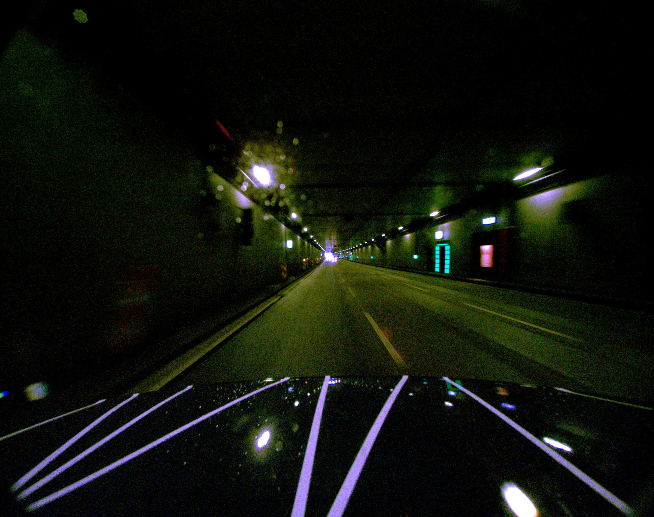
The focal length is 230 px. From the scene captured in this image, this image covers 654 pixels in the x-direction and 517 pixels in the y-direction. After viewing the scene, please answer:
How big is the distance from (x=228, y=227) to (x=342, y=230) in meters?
22.8

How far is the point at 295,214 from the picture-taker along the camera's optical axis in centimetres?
1763

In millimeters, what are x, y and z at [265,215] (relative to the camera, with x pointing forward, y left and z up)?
(12545, 3440, 2507)

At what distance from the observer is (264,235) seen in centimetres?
1227

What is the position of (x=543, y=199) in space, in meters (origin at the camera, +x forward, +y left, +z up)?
(9.69, -9.07, 2.58)

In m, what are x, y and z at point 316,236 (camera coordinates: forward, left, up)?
(36.10, 1.82, 3.91)

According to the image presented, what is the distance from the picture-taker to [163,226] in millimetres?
4832

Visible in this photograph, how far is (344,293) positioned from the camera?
1062cm

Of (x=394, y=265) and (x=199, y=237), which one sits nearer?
(x=199, y=237)

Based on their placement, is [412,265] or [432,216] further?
[412,265]

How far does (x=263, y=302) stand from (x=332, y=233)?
2488 cm

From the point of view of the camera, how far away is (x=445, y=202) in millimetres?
14848

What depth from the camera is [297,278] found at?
60.3 ft

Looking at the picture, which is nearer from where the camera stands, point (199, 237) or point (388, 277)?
point (199, 237)

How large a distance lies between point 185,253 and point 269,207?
794 cm

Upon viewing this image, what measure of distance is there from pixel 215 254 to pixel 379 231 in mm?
28011

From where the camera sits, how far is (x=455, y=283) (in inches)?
488

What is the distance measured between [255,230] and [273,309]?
4.57 meters

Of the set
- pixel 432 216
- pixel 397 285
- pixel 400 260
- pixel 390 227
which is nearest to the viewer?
pixel 397 285

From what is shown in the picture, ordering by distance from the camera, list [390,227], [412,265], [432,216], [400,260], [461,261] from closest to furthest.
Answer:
[461,261] < [432,216] < [412,265] < [390,227] < [400,260]

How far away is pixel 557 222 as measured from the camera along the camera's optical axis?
358 inches

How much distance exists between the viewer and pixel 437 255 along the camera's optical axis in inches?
759

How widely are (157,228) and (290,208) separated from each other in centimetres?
1135
